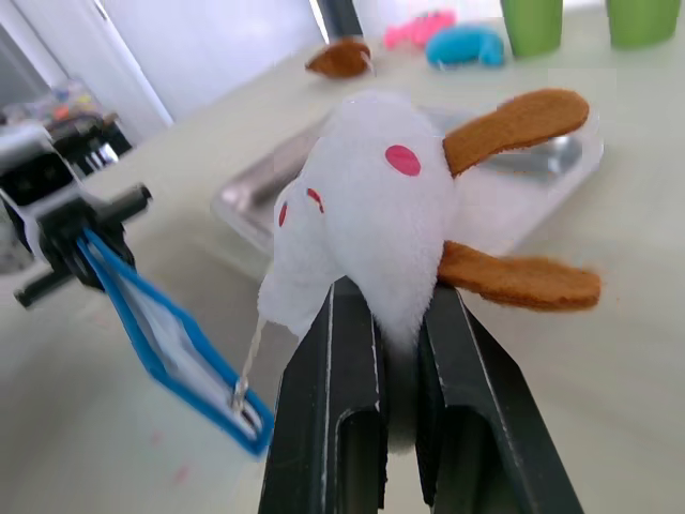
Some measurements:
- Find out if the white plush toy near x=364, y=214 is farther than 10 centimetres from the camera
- no
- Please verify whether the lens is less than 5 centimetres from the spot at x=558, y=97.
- no
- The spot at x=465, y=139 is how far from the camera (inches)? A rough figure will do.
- around 4 inches
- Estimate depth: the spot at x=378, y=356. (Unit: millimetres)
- around 62 millimetres
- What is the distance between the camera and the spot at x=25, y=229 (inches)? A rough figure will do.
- around 13 inches
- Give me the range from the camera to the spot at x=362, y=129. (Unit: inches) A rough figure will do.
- around 4 inches
